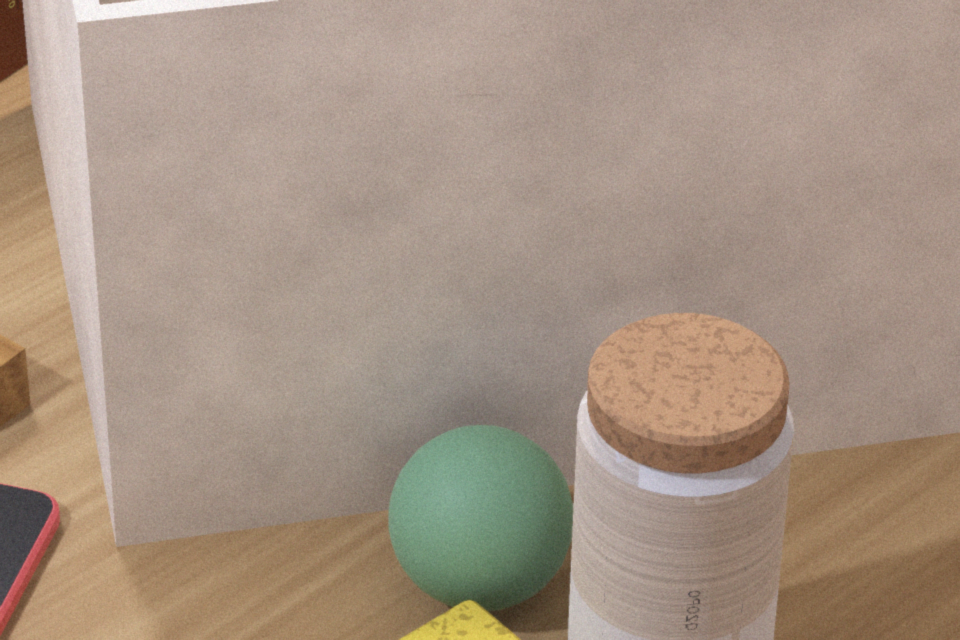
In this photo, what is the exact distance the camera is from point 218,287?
1121mm

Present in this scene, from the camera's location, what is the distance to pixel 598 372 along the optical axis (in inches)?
41.00

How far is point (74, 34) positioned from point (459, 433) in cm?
19.0

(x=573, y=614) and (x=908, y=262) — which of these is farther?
(x=908, y=262)

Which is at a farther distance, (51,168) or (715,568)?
(51,168)

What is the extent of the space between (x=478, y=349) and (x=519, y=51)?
12.2 cm

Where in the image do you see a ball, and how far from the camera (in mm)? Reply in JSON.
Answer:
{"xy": [481, 517], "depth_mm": 1122}

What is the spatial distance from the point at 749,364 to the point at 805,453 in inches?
7.40

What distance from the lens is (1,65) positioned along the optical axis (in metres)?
1.385

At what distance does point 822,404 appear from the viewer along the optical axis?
47.76 inches

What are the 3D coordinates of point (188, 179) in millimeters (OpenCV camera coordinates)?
(-92, -44, 1091)

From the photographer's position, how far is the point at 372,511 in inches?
47.25

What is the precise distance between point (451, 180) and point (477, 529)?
11.4 cm

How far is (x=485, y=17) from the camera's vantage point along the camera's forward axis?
1075 mm

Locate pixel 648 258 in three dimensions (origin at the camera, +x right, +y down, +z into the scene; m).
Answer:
(0.056, -0.021, 1.153)

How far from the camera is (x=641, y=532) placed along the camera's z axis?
3.422ft

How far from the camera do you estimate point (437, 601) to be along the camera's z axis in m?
1.167

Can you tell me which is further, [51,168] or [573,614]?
[51,168]
